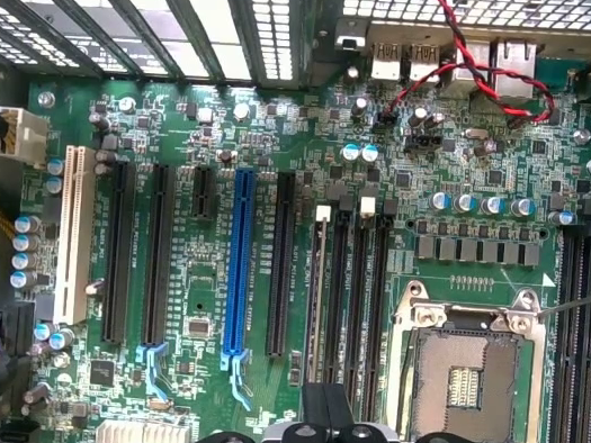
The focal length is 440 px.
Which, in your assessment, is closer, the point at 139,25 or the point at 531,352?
the point at 139,25

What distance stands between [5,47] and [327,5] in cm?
14.3

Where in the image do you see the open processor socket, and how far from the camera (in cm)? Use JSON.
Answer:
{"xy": [464, 378], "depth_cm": 22.0}

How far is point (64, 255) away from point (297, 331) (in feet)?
0.390

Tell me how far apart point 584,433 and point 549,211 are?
11.2 centimetres

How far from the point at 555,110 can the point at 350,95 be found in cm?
10.3

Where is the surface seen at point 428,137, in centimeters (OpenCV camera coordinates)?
(6.4, -4.0, 21.6)

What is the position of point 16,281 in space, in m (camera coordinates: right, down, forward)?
(-0.137, 0.030, 0.213)

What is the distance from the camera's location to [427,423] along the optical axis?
218mm

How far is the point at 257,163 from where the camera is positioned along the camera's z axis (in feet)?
0.737

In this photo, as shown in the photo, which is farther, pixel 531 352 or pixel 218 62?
pixel 531 352

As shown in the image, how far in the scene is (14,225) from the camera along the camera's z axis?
21.9cm

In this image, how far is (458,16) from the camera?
183 millimetres

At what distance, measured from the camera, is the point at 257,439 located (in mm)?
220

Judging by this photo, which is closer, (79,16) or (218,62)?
(79,16)

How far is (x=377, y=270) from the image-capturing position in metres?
0.217

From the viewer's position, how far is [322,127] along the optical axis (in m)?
0.225

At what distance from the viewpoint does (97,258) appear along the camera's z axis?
22.3cm
